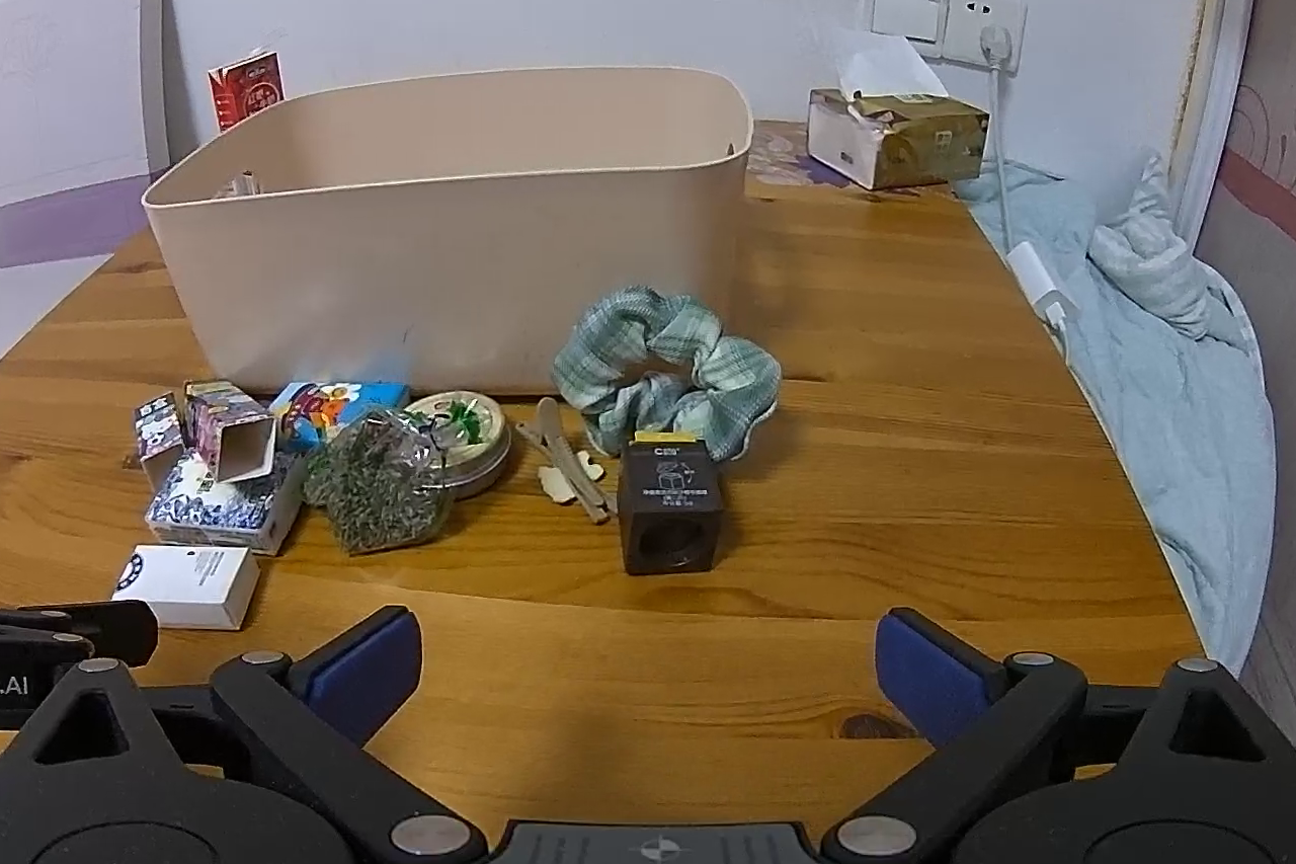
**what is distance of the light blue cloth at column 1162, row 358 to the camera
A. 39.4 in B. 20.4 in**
B. 20.4 in

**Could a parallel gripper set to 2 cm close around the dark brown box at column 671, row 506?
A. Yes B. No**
B. No

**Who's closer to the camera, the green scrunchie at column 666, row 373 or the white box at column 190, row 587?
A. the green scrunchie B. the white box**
B. the white box

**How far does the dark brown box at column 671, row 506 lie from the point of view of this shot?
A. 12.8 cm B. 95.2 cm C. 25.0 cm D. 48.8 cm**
C. 25.0 cm

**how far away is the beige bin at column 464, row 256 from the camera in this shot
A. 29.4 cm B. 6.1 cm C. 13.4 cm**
A. 29.4 cm

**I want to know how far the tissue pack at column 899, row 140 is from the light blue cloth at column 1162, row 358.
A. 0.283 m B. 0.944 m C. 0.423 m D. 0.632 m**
A. 0.283 m

